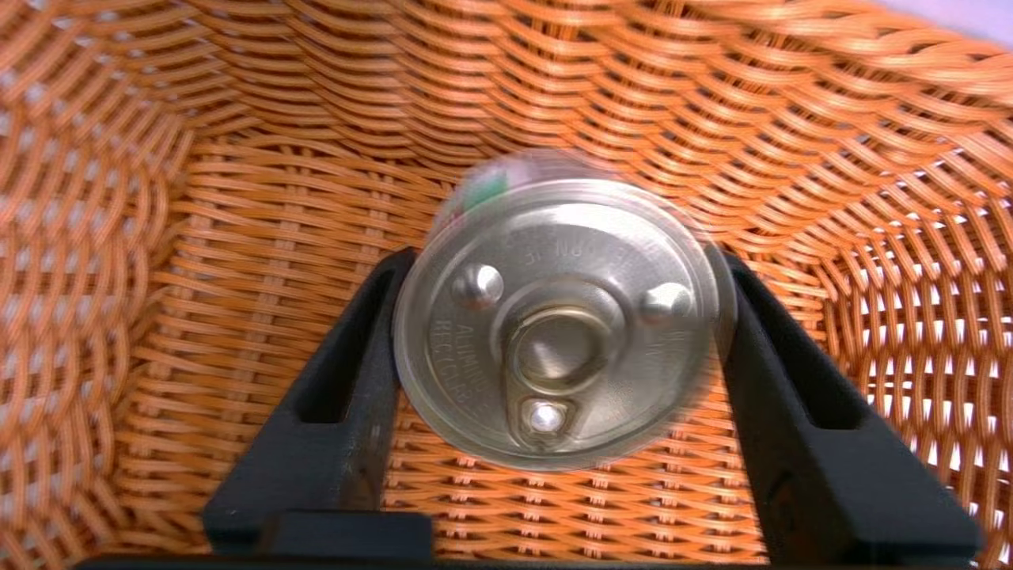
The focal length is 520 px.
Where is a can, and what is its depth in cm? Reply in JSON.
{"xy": [564, 311], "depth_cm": 9.6}
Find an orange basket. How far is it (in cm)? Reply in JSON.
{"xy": [244, 139], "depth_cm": 15.5}
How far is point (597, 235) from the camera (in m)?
0.09
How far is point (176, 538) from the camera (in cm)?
14.3
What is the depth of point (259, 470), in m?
0.07
